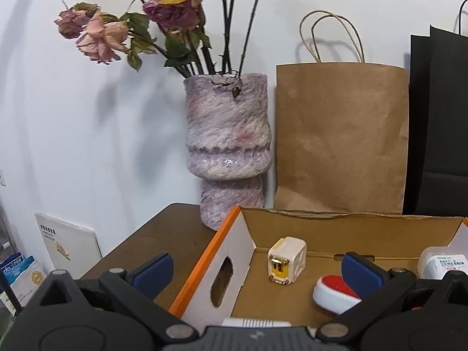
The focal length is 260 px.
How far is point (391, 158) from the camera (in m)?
0.34
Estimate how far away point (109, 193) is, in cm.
62.0
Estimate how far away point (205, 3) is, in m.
0.39
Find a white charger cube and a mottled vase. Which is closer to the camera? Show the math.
White charger cube: at (287, 260), depth ≈ 28.5 cm
Mottled vase: at (228, 151), depth ≈ 35.3 cm
Comparison: 28.5 < 35.3
Answer: white charger cube
